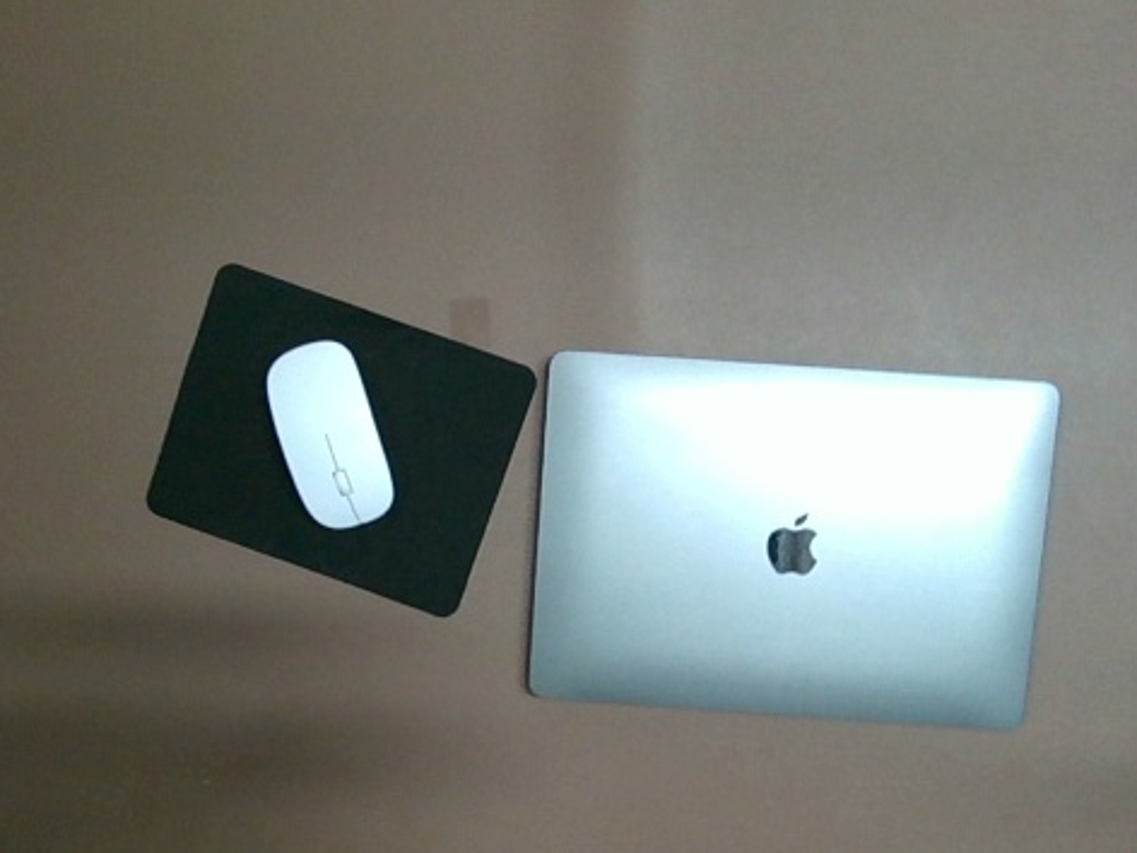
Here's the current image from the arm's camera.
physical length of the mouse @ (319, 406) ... 0.112 meters
